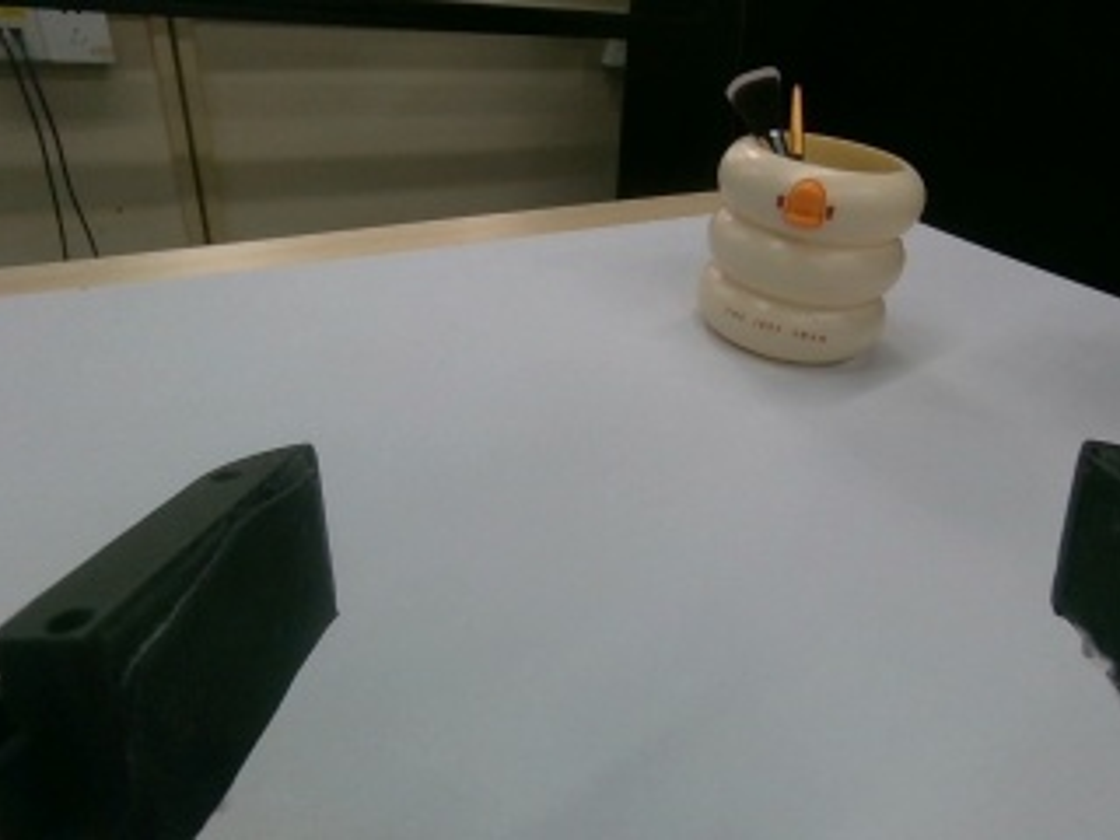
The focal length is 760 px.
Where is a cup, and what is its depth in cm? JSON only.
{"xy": [813, 218], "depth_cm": 34.4}
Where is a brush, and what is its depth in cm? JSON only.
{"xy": [754, 92], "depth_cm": 38.2}
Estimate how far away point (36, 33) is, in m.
1.107
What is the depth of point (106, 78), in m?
1.197
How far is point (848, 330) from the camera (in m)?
0.382
